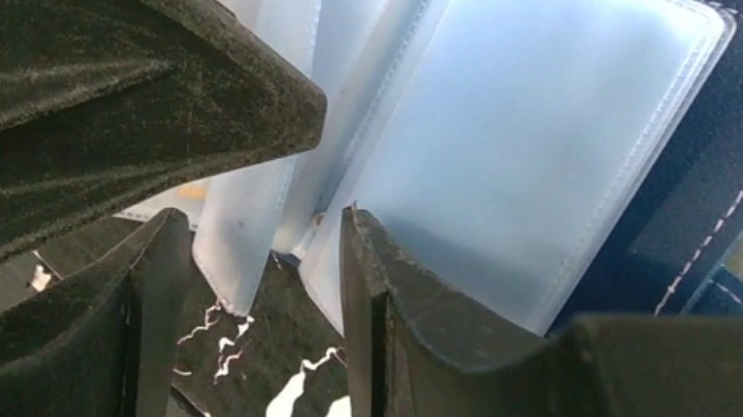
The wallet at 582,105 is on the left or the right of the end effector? Confirmed: right.
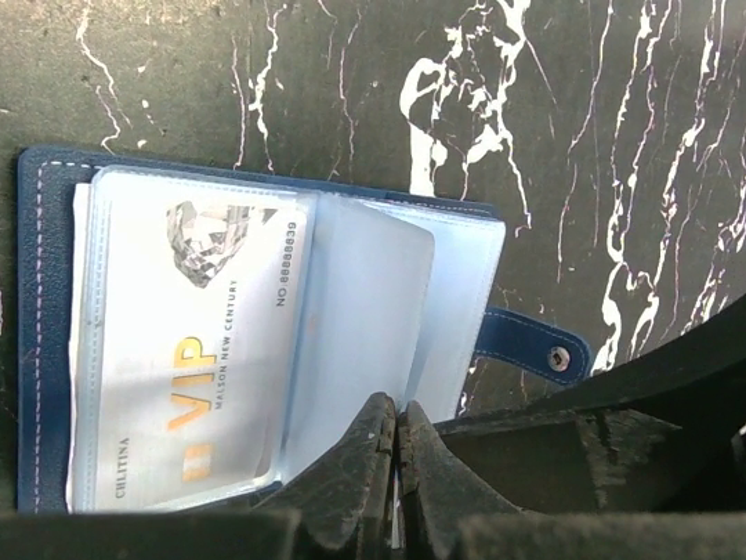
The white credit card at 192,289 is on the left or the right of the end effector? Confirmed: left.
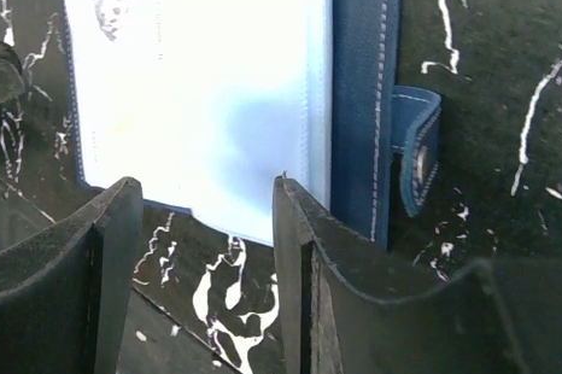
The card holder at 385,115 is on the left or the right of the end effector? Confirmed: right.
